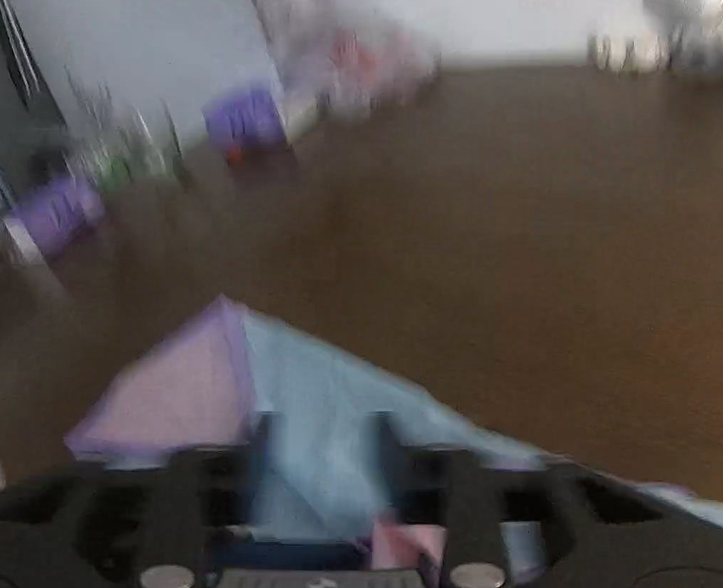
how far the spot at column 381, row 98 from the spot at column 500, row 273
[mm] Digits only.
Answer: 442
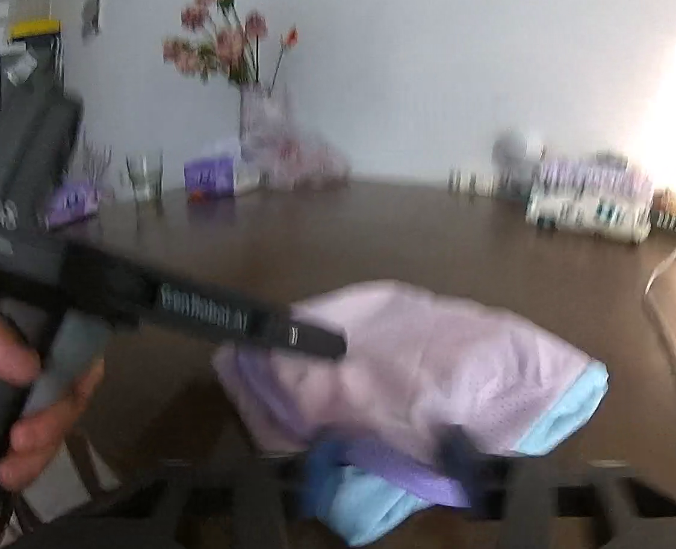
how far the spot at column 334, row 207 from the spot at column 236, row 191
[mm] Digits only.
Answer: 288
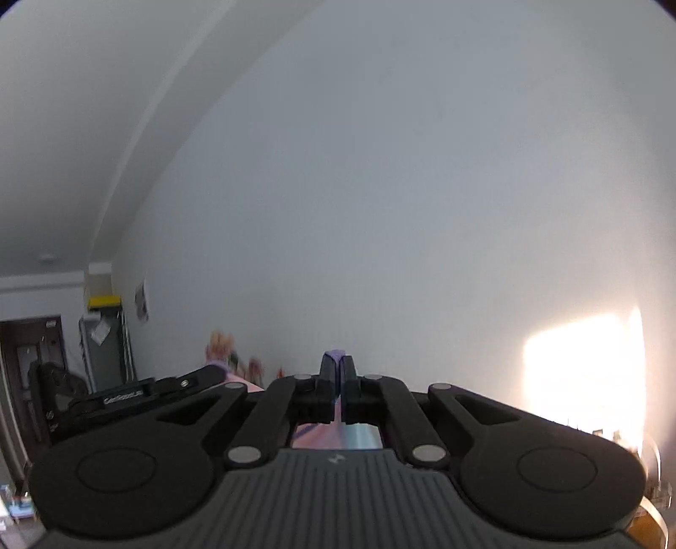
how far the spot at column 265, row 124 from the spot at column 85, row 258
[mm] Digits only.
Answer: 3323
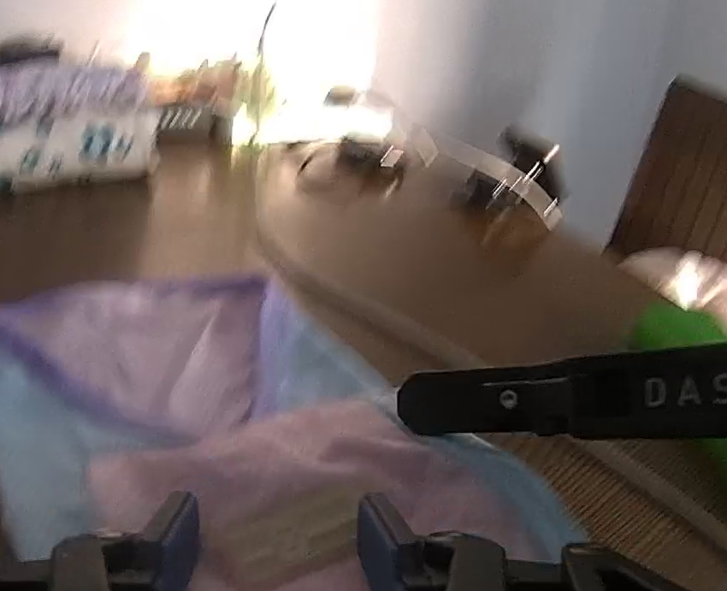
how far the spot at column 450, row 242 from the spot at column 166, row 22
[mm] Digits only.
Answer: 425
